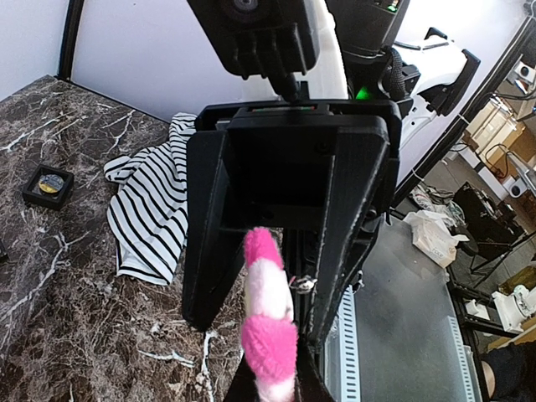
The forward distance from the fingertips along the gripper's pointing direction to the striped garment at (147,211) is 31.3 centimeters.
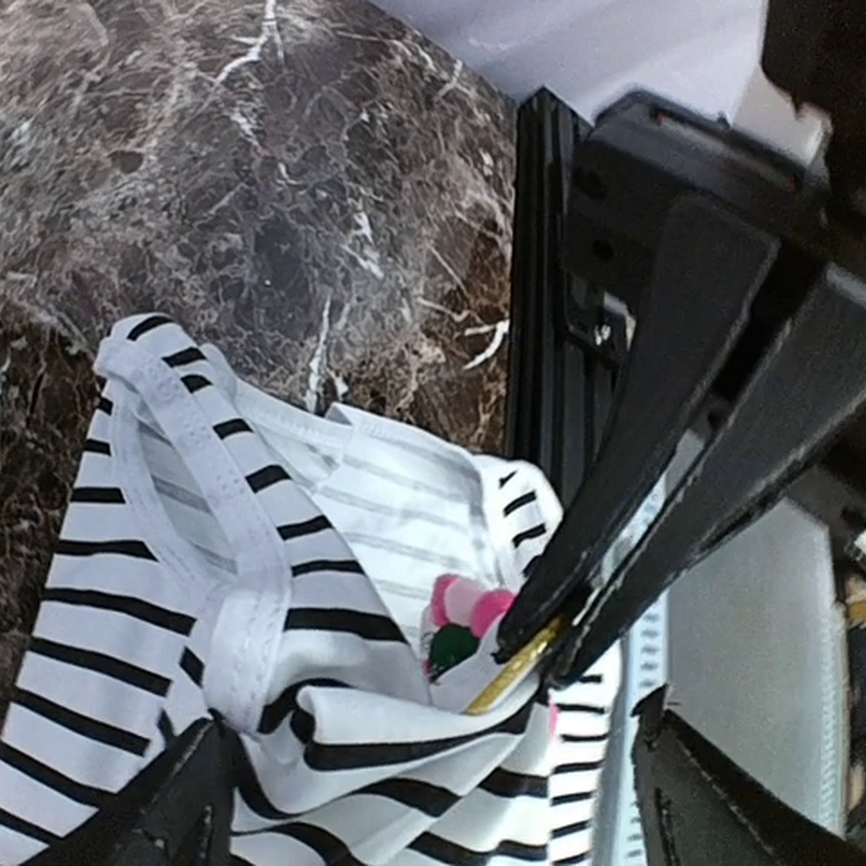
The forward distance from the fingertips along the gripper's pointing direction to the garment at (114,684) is 5.6 centimeters.
